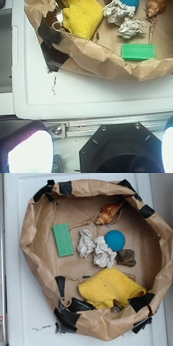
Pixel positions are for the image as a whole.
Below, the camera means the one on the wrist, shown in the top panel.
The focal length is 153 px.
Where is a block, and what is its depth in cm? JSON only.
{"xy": [138, 52], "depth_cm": 27.5}
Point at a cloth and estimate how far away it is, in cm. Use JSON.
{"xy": [80, 12], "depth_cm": 26.1}
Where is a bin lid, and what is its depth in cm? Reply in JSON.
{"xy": [115, 90], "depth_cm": 29.0}
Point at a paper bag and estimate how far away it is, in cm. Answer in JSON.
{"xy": [101, 58], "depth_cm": 17.9}
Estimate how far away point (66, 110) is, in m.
0.288
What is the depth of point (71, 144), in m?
0.289
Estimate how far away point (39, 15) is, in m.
0.198
